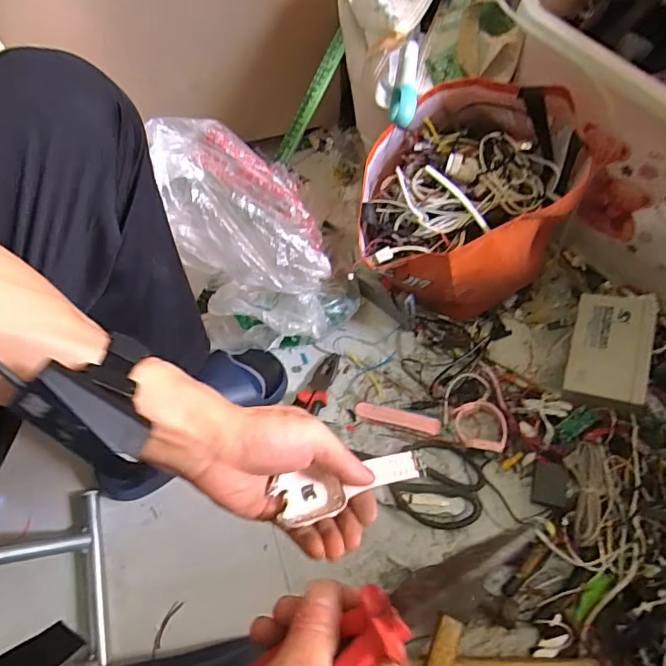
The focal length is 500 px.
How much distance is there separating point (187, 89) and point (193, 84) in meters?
0.01

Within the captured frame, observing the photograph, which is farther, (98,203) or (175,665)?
(175,665)

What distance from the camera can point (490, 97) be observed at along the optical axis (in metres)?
0.62

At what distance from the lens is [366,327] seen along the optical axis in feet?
2.52

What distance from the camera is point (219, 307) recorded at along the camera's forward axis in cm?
64.8

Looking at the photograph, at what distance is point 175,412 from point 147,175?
0.23 meters

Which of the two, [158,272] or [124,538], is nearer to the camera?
[158,272]

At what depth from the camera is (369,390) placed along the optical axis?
72.4cm

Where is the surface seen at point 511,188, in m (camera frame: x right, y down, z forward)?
(0.233, -0.189, 0.654)

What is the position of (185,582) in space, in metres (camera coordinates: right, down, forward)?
(-0.185, 0.312, 0.628)

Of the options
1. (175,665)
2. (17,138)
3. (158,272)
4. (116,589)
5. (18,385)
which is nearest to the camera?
(18,385)

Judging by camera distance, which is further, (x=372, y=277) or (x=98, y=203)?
(x=372, y=277)

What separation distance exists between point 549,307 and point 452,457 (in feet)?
0.94

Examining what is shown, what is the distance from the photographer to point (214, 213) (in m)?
0.53

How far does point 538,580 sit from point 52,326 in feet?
2.06

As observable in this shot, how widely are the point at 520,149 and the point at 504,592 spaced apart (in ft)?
1.90

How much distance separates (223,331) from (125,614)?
36.4 centimetres

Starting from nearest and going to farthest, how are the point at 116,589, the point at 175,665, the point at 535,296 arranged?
1. the point at 175,665
2. the point at 116,589
3. the point at 535,296

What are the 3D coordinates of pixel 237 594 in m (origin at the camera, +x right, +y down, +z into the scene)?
(-0.119, 0.326, 0.625)

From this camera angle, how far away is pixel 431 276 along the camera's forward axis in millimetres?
608

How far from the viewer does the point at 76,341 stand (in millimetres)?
302

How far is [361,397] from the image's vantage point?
0.72 meters

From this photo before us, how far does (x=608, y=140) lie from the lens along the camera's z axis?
23.77 inches
